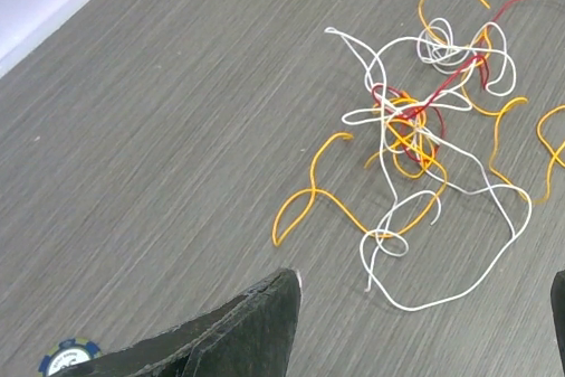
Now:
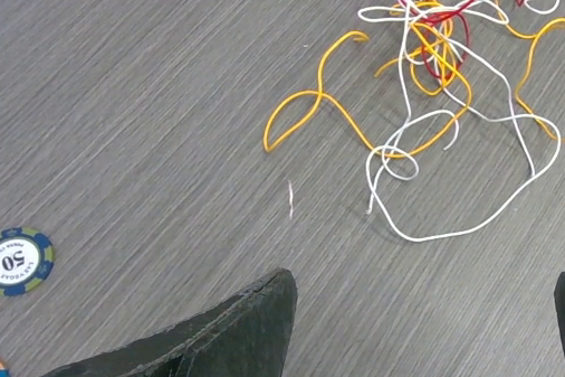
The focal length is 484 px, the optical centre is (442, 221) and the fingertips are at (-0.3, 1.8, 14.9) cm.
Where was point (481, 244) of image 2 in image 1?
[473, 305]
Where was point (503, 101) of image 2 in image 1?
[479, 174]
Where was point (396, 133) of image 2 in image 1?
[387, 216]
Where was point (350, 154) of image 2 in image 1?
[348, 240]
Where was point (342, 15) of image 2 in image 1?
[331, 119]
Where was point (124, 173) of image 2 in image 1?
[157, 281]
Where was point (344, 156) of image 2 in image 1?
[343, 241]
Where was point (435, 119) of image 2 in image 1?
[420, 198]
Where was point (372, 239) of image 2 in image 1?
[374, 313]
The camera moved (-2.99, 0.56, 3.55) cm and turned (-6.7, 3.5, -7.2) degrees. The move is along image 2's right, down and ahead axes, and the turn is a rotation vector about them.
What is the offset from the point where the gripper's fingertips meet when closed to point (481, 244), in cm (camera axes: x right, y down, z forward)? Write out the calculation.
Match in image 1: (473, 305)
Lens distortion: small
Without the rotation = (473, 305) rotated by (6.7, -3.5, 7.2) degrees = (436, 249)
Disparity in x = 436 - 481 = -45 px
Pixels from centre = 436 - 442 = -6 px
Depth = (focal length × move right - pixels from centre × move ahead) / disparity = (484 × (-2.99) - (-6) × 3.55) / (-45) = (-1447.16 - (-21.3)) / (-45) = -1425.86 / (-45) = 31.7 cm
Right of the camera = (x - centre x) × depth / focal length = (481 - 442) × 31.7 / 484 = 2.6 cm
Down from the camera = (y - centre y) × depth / focal length = (244 - 221) × 31.7 / 484 = 1.5 cm
From the fingertips = (right, down, depth) - fingertips = (2.6, 1.5, 31.7) - (-0.3, 1.8, 14.9) = (2.9, -0.3, 16.8) cm
Between the fingers? no
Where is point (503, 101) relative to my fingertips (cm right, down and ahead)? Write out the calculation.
Match in image 1: (479, 174)
Lens distortion: small
Without the rotation = (479, 174) rotated by (6.7, -3.5, 7.2) degrees = (459, 120)
Disparity in x = 459 - 503 = -44 px
Pixels from centre = 459 - 442 = 17 px
Depth = (focal length × move right - pixels from centre × move ahead) / disparity = (484 × (-2.99) - 17 × 3.55) / (-44) = (-1447.16 - 60.35) / (-44) = -1507.51 / (-44) = 34.3 cm
Right of the camera = (x - centre x) × depth / focal length = (503 - 442) × 34.3 / 484 = 4.3 cm
Down from the camera = (y - centre y) × depth / focal length = (101 - 221) × 34.3 / 484 = -8.5 cm
From the fingertips = (right, down, depth) - fingertips = (4.3, -8.5, 34.3) - (-0.3, 1.8, 14.9) = (4.6, -10.3, 19.4) cm
Between the fingers? no
